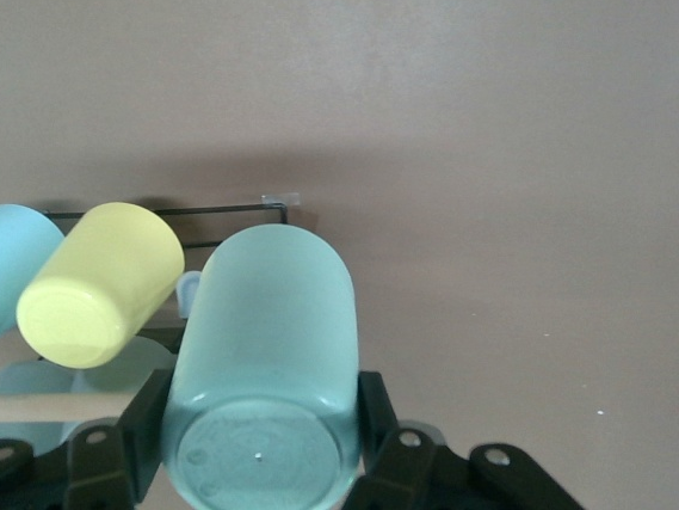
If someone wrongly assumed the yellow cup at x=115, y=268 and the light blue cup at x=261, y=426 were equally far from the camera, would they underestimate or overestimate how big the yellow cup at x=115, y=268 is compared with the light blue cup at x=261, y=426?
underestimate
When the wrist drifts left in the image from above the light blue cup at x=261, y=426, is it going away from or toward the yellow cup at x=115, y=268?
toward
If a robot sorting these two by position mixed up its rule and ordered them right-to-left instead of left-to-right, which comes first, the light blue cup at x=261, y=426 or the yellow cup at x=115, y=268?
the light blue cup
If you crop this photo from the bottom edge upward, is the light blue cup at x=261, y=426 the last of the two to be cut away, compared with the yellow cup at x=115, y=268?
no
